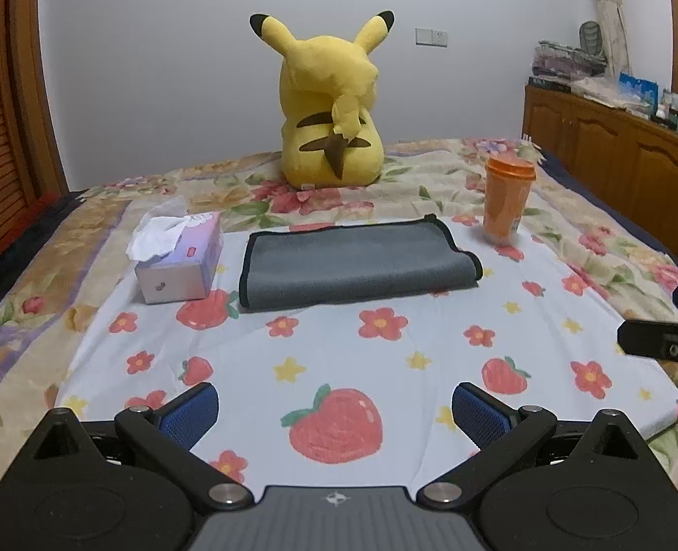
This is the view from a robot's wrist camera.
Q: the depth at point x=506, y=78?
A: 166.4 centimetres
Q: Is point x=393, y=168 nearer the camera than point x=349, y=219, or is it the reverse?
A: point x=349, y=219
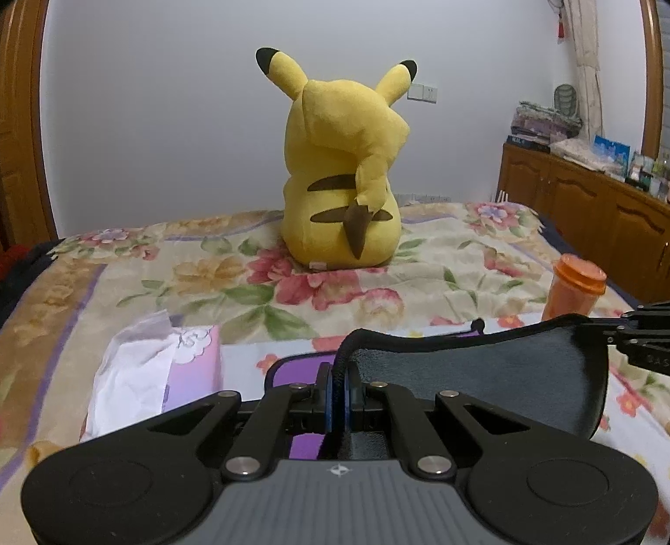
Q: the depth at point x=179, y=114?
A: 125.2 centimetres
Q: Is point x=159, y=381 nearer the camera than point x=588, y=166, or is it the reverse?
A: point x=159, y=381
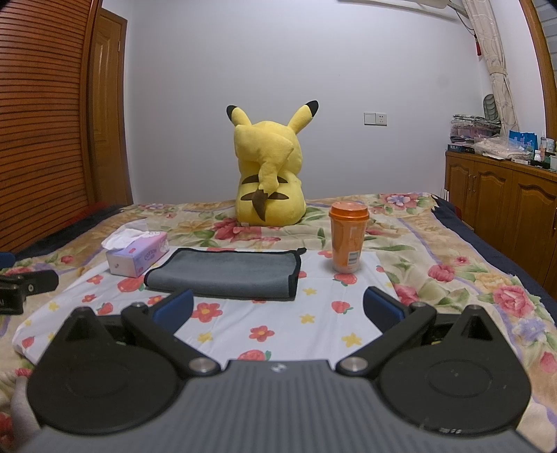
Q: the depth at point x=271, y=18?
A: 144.9 centimetres
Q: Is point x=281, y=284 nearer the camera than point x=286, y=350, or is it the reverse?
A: point x=286, y=350
